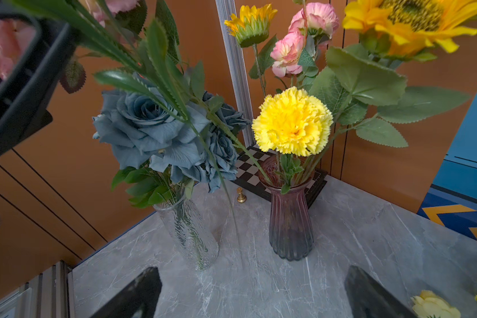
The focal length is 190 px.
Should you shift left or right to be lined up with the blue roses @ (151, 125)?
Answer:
I'm going with left.
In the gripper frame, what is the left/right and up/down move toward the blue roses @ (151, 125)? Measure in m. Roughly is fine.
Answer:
To center the blue roses @ (151, 125) on the tool axis, the gripper moves 0.09 metres to the left and 0.04 metres up.
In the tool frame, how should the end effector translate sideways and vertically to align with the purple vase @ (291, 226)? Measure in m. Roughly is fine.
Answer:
It's 0.07 metres to the right and 0.17 metres down in the gripper's frame.
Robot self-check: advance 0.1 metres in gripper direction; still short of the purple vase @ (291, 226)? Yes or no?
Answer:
Yes
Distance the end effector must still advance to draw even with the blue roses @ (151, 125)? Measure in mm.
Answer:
I'd say 106 millimetres.
